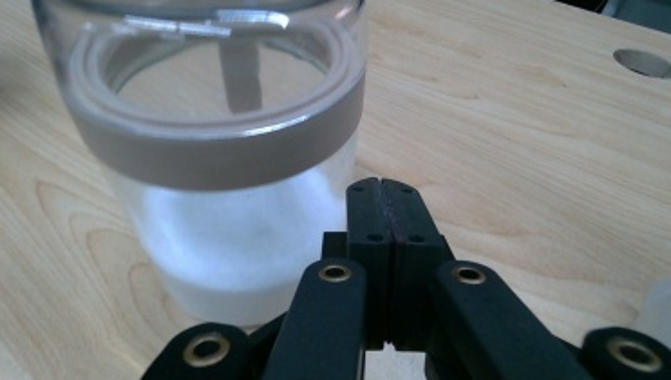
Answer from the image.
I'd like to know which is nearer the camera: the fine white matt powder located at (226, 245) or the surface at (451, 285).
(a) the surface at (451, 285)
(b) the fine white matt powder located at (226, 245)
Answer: a
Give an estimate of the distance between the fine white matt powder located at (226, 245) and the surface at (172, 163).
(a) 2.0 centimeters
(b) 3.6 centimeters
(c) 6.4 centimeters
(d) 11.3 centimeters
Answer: b
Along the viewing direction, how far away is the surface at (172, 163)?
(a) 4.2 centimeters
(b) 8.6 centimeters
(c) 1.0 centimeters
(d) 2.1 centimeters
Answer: b
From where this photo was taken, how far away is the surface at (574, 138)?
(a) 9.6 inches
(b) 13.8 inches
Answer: a
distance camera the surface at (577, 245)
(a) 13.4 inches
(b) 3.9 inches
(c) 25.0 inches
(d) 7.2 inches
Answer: d
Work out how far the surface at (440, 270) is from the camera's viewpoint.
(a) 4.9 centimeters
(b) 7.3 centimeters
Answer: b
